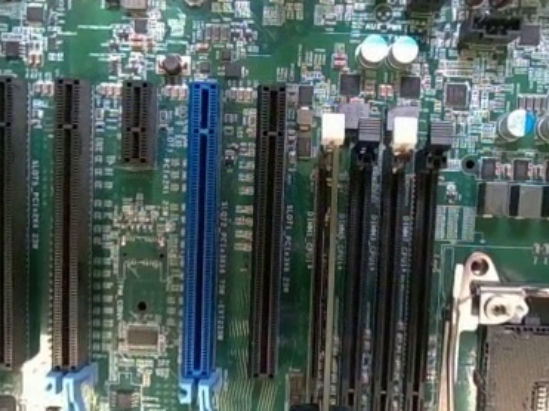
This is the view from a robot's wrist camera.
The ram near [329, 281] appears at a camera distance of 170 mm.
From where the picture was taken, the glossy green motherboard near [142, 266] is about 185 mm away.
The camera sees the spot at pixel [99, 405] at a depth of 185 mm.
From the lens, the spot at pixel [412, 80] is about 184 mm away.
The depth of the spot at pixel [101, 274] is 185 mm.
The distance between the camera and the spot at pixel [255, 201] comes out to 181 mm.
The range from the camera to the spot at pixel [301, 195] is 184 mm.
